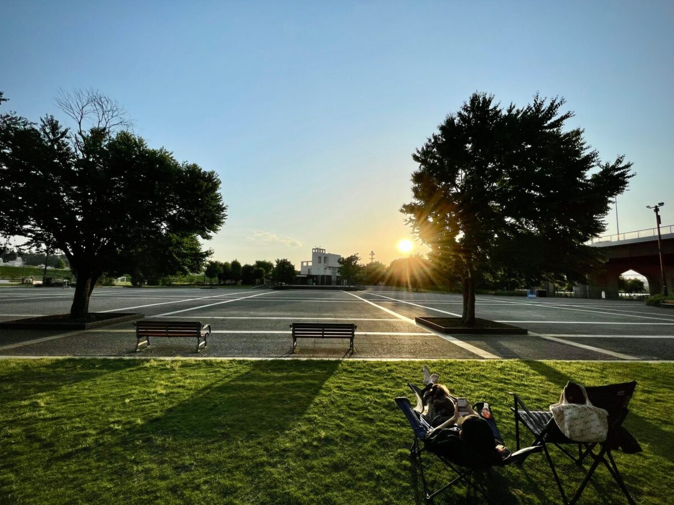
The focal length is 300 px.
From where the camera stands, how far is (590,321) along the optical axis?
14.7 metres

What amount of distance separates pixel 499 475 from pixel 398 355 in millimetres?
4755

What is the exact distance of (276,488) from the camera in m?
2.73

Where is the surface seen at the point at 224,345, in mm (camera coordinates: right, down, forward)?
(-3232, 2685, 8520)

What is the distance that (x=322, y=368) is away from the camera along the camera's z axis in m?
6.37

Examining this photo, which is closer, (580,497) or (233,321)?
(580,497)

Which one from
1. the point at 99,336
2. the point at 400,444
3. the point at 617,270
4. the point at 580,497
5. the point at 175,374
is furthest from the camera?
the point at 617,270

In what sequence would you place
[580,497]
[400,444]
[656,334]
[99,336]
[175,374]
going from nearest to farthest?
[580,497], [400,444], [175,374], [99,336], [656,334]

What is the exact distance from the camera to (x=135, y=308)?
17.4 m

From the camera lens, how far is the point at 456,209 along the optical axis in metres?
11.0

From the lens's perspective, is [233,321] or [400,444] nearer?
[400,444]

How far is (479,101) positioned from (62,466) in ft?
45.2

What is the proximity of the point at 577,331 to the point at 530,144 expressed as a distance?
7.54 meters

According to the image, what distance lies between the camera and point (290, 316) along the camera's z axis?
14723 millimetres

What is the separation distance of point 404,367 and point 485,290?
45856 millimetres

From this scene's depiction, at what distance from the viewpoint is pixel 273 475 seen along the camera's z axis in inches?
114

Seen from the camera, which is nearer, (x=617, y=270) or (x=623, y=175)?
(x=623, y=175)

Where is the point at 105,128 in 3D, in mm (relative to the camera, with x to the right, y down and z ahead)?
(-10313, -5519, 13253)

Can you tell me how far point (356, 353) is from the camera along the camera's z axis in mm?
7777

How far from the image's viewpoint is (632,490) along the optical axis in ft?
9.17

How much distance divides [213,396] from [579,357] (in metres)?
8.85

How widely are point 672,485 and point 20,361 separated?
10.8 metres

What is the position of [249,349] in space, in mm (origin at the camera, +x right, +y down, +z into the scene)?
(-2367, 2647, 8013)
